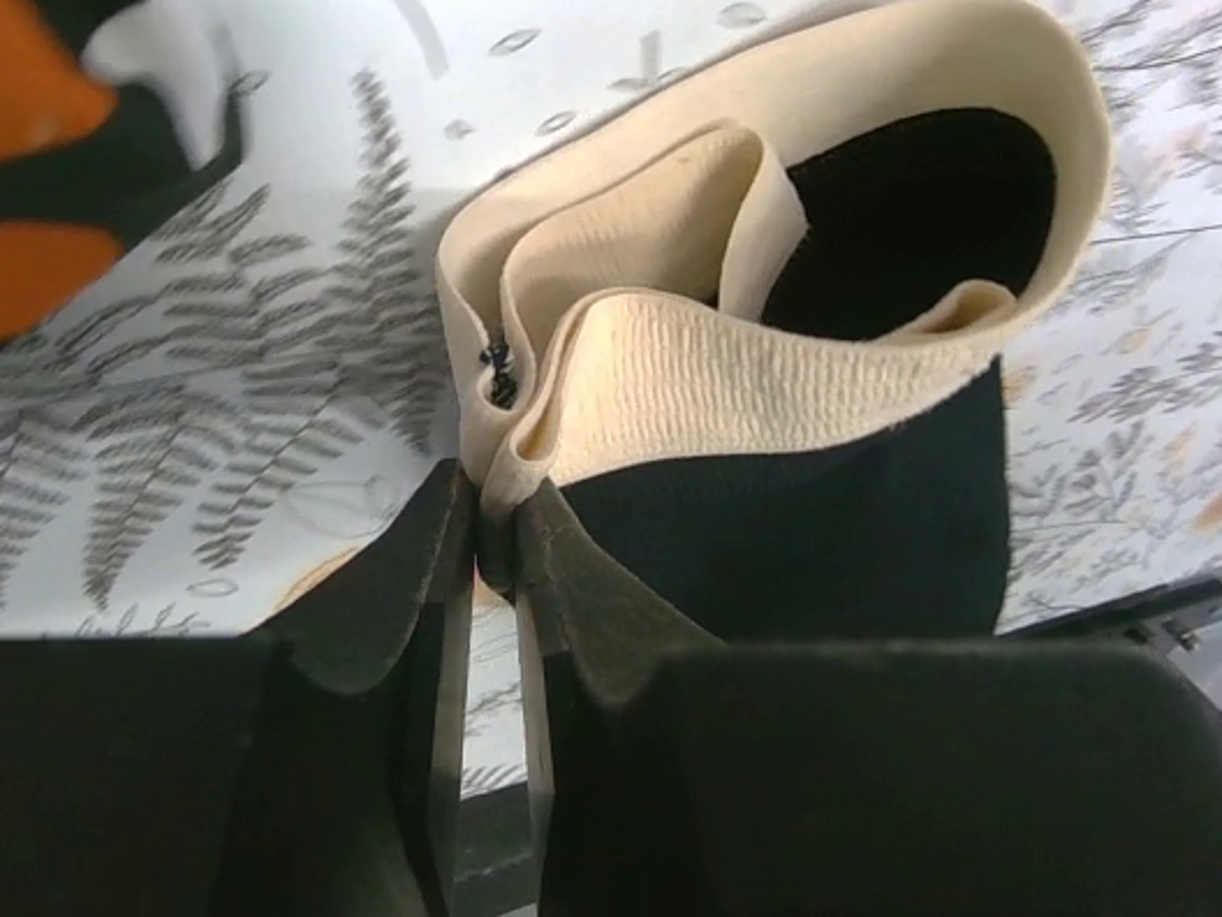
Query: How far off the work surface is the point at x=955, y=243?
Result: 0.8 inches
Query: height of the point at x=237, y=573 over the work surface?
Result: 0.0 inches
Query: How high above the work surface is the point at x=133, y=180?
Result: 1.4 inches
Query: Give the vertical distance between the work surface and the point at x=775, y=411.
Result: 1.4 inches
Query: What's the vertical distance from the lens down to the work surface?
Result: 4.6 inches
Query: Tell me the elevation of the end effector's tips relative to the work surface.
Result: 1.0 inches
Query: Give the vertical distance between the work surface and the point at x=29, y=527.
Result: 0.0 inches
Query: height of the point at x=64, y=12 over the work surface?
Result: 1.1 inches
